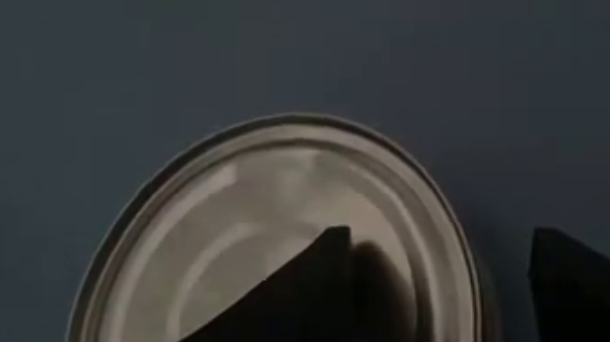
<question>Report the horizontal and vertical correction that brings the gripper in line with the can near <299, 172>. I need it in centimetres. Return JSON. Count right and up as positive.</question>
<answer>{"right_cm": -2.9, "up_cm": 0.8}</answer>
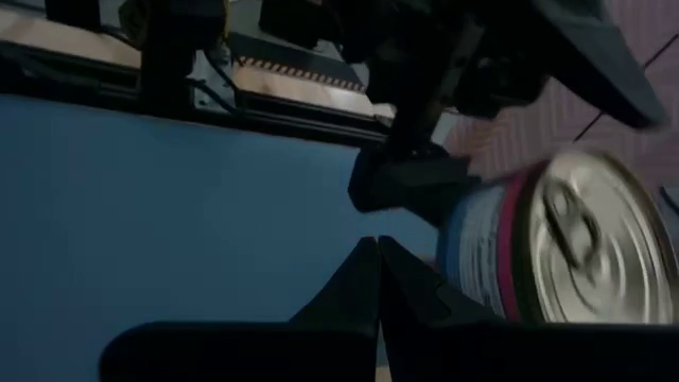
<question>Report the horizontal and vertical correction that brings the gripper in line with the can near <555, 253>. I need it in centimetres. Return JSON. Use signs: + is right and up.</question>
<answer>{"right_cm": 6.6, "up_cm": -0.7}</answer>
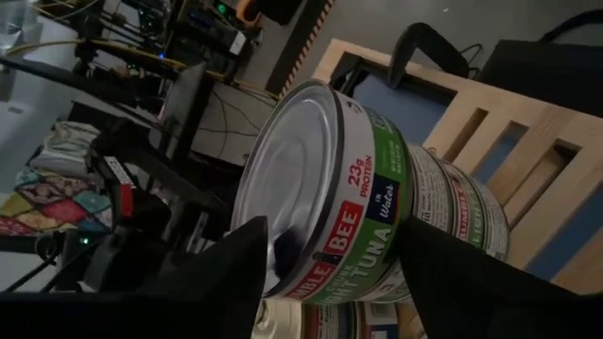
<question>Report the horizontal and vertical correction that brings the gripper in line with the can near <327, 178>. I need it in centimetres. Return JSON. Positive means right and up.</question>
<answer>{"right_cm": -0.4, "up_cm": 2.1}</answer>
